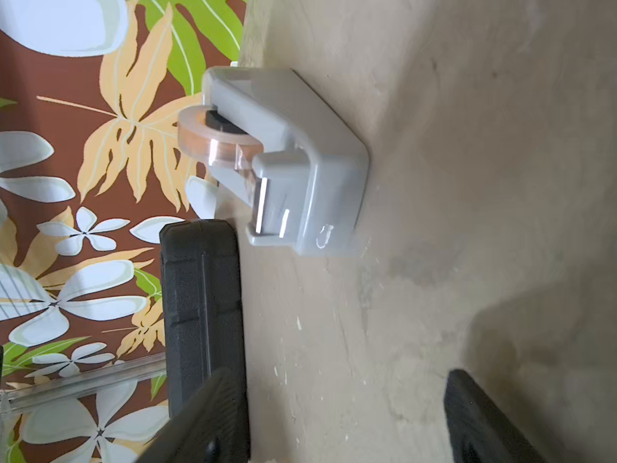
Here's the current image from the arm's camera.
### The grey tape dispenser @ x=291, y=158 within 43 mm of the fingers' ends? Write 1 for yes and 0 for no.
0

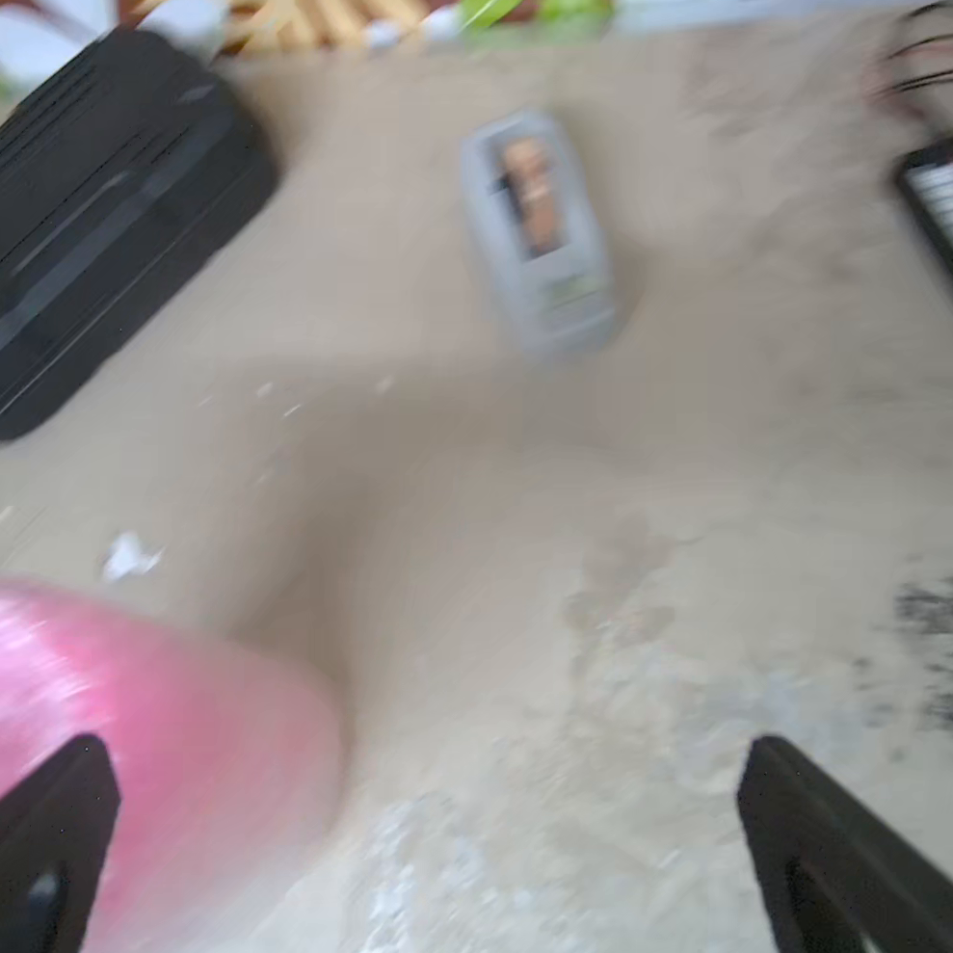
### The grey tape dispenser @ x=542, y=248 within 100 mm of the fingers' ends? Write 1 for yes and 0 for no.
0

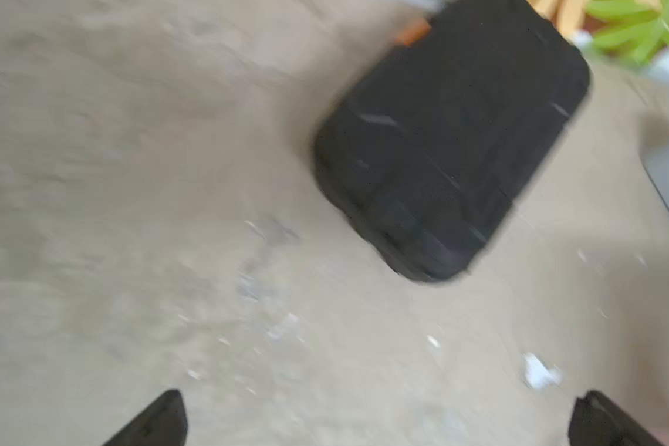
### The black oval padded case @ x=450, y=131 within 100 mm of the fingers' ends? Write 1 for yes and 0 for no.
0

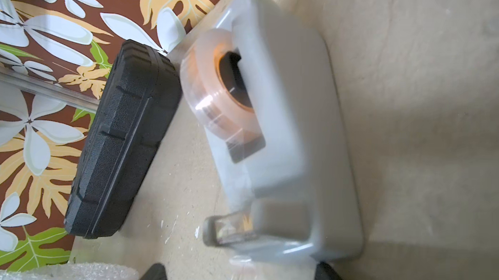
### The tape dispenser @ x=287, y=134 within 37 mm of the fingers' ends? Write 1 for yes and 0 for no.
0

